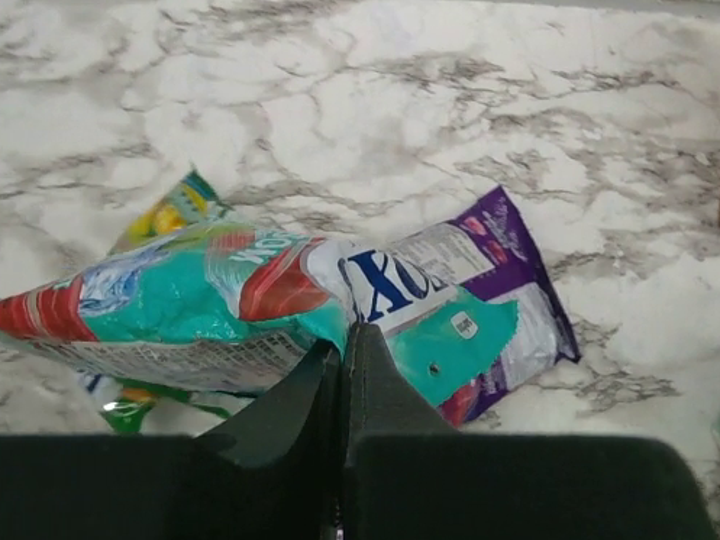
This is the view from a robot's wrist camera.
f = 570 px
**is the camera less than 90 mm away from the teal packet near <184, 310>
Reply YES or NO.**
NO.

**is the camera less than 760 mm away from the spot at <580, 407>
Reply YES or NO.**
YES.

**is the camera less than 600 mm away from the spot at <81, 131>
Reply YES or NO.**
YES.

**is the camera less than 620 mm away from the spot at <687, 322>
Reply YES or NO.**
YES.

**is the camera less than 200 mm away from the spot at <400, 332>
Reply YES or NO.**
YES.

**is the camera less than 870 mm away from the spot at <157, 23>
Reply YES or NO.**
YES.

